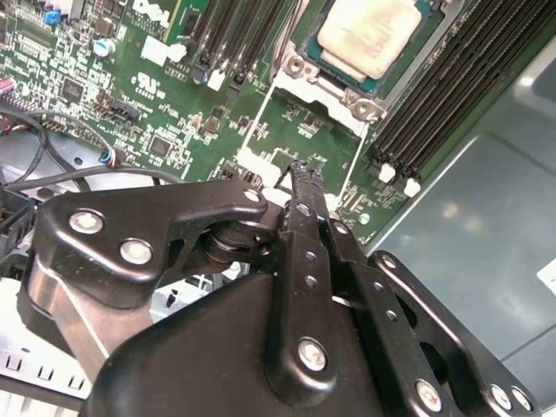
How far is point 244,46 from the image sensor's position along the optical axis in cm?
18.8

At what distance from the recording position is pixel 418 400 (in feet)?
0.207

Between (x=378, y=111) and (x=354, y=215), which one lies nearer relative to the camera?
(x=378, y=111)

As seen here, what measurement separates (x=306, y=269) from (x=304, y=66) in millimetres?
141

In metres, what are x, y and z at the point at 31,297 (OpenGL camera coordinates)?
(-0.051, -0.019, -0.071)

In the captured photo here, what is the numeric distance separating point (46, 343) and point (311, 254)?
0.190 m

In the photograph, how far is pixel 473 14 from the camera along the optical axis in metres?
0.180

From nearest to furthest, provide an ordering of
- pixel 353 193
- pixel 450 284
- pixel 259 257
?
pixel 259 257
pixel 450 284
pixel 353 193

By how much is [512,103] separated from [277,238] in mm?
173

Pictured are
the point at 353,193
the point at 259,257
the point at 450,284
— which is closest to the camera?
the point at 259,257

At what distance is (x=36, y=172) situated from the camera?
22.5cm

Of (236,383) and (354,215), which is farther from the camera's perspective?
(354,215)

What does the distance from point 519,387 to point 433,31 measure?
0.172 m

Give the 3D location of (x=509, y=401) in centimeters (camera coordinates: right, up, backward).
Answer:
(5.5, -4.6, -8.0)

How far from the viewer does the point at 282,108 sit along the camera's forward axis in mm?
208

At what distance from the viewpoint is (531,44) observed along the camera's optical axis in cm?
18.7

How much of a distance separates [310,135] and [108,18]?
0.130 meters

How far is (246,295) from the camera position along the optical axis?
77 millimetres

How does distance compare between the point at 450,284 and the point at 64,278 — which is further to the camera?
the point at 450,284

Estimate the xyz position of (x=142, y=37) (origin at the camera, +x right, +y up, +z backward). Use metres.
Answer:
(-0.074, 0.093, -0.188)

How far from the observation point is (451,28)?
0.183m

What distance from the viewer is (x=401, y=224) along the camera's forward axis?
0.237 m

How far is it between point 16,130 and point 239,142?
0.141 m
